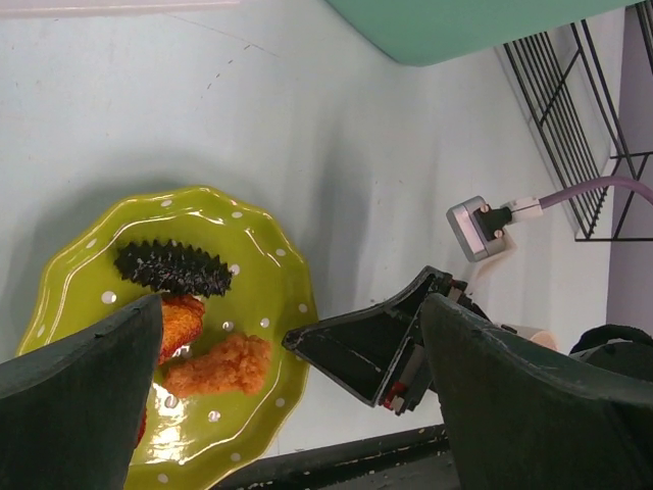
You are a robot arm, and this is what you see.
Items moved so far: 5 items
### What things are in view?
Plate, food-like items, black gripper parts, purple cable, wire rack, teal object

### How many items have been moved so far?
So far, 5 items have been moved.

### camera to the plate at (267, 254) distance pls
Around 321 millimetres

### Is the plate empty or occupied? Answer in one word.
Occupied

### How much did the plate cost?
Can't tell from the photo.

